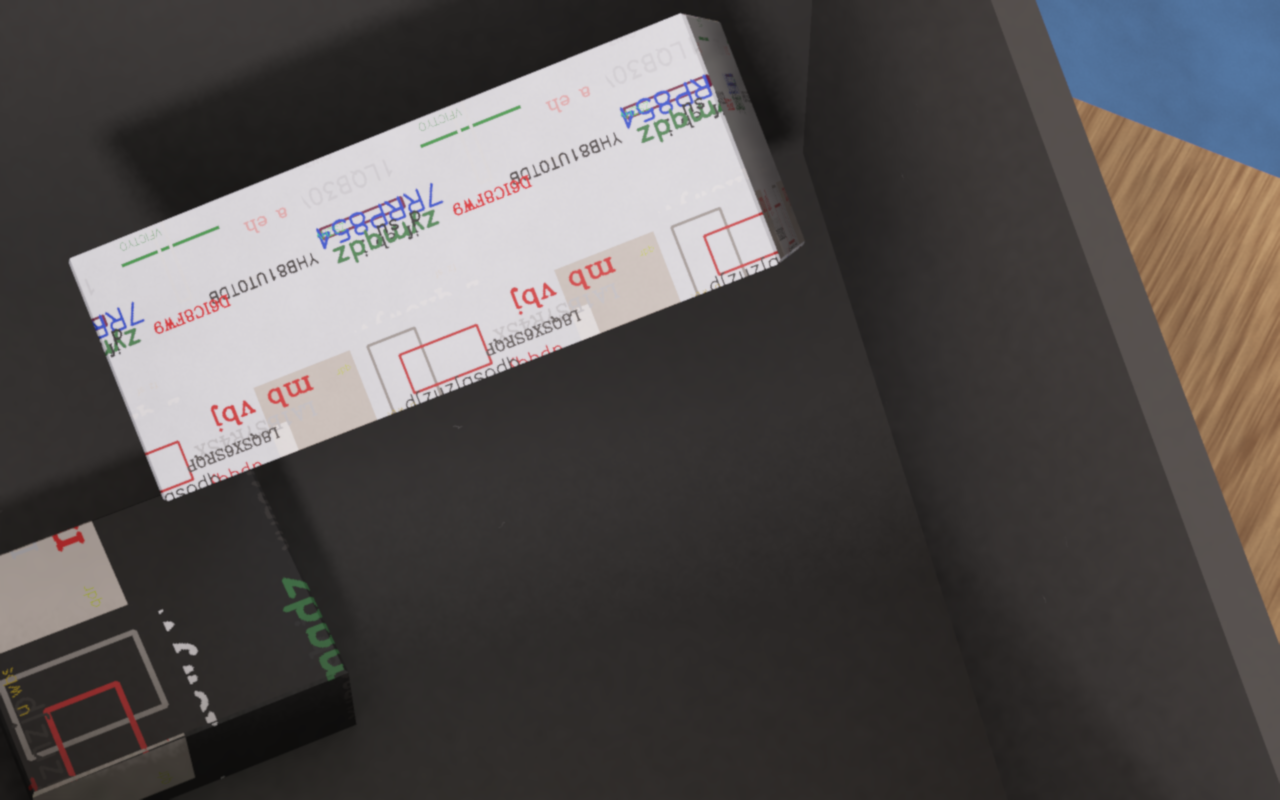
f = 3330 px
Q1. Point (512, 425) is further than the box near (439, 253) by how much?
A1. Around 13.2 cm.

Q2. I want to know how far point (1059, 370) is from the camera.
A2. Around 71.9 cm.

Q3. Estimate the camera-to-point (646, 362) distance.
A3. Around 93.0 cm.

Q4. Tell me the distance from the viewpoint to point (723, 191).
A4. Around 77.7 cm.

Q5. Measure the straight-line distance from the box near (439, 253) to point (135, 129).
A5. Around 14.8 cm.

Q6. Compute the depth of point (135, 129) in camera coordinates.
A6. Around 89.8 cm.

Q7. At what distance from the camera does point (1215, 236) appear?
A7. Around 95.8 cm.

